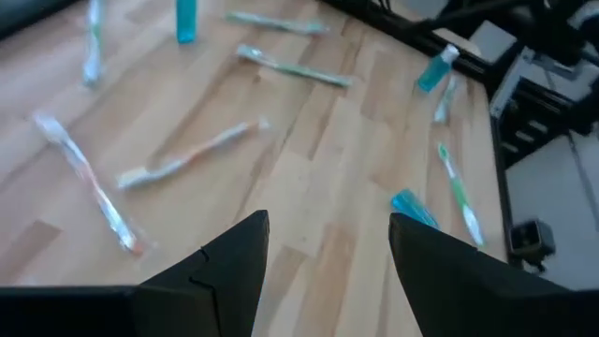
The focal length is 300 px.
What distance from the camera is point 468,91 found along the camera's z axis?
57.0 centimetres

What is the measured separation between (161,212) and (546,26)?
0.776 m

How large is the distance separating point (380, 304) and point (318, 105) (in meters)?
0.267

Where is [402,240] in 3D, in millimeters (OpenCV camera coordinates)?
(32, 21, 95)

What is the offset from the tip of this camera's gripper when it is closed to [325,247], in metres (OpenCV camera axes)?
(0.015, 0.064, 0.221)

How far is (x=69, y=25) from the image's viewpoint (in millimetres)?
389

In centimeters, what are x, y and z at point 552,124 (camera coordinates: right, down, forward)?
(61.1, -11.6, 73.1)

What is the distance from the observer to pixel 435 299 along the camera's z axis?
0.253 ft

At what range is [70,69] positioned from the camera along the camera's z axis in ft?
1.171

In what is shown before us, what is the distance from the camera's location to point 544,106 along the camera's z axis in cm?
70.8

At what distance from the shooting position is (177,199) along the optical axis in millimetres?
314

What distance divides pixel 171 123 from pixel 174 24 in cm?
18.0

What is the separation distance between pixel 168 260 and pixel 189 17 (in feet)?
1.085

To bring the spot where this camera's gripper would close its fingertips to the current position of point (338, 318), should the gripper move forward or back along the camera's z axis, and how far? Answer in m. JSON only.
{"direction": "forward", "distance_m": 0.188}

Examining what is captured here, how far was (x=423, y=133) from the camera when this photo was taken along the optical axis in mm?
463

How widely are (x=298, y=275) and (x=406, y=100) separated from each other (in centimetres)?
33.3

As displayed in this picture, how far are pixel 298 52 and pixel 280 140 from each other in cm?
17.5

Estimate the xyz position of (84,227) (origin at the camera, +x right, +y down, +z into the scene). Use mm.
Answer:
(-202, 52, 279)

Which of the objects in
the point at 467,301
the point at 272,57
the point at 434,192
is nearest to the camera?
the point at 467,301

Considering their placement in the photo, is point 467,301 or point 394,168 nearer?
point 467,301

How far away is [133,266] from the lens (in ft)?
0.900

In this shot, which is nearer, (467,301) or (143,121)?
(467,301)

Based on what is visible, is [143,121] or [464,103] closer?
[143,121]

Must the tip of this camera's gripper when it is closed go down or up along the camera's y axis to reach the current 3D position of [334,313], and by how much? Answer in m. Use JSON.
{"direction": "down", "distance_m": 0.121}

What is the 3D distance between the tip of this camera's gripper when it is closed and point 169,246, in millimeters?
233

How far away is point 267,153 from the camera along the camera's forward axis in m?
0.370

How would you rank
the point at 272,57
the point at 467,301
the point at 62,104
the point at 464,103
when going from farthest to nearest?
the point at 464,103, the point at 272,57, the point at 62,104, the point at 467,301
